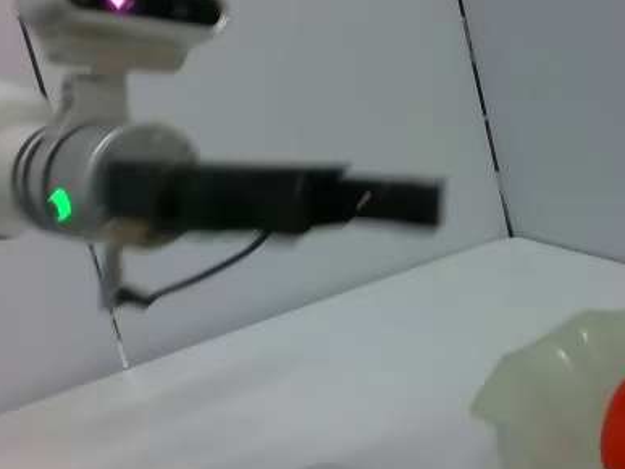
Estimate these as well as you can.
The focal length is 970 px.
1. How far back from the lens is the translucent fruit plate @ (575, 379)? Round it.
The translucent fruit plate @ (575, 379) sits about 55 cm away.
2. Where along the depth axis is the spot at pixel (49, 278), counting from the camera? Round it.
Estimated at 90 cm.
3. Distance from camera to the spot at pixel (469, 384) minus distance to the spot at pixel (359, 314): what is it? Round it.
Roughly -21 cm.
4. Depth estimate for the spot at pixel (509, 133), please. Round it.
Close to 97 cm.
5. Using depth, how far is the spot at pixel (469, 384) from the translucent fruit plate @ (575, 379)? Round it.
They're about 14 cm apart.
